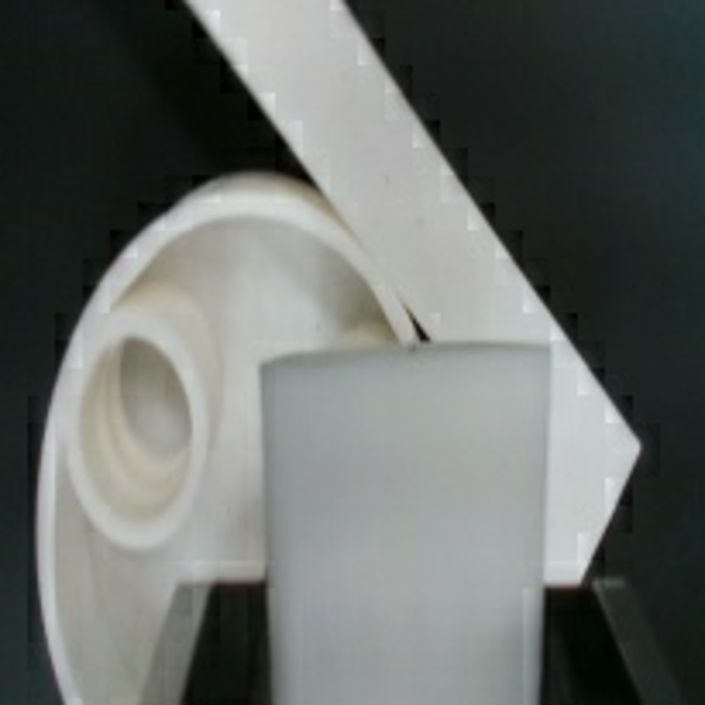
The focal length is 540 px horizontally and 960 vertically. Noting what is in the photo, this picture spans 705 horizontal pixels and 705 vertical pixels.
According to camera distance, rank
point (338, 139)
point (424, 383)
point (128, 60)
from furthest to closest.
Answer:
point (128, 60), point (338, 139), point (424, 383)

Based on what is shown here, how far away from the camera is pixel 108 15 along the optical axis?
14.1cm

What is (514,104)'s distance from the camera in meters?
0.153

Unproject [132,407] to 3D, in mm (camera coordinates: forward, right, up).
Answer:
(149, -60, -8)

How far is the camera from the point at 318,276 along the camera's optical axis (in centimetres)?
14.6

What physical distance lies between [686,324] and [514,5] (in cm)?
7.9

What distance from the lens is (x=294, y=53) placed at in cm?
11.8

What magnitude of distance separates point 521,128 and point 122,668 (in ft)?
0.458

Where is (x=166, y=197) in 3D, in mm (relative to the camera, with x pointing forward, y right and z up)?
(149, -51, 24)

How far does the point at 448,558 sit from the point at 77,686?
108 mm

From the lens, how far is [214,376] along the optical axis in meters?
0.143

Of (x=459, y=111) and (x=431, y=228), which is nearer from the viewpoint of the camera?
(x=431, y=228)

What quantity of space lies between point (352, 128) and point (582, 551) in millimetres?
87

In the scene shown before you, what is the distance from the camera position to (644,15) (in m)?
0.152

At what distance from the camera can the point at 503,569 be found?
78mm

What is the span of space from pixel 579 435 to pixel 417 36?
0.241 ft

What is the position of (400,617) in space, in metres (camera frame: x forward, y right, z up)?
(0.079, 0.007, -0.022)

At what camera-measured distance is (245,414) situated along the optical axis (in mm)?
152

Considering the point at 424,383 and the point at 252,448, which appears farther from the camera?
the point at 252,448

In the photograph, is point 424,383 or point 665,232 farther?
point 665,232

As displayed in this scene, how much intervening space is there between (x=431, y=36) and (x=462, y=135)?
0.059ft

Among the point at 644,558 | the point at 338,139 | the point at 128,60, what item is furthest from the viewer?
the point at 644,558

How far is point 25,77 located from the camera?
0.464 ft
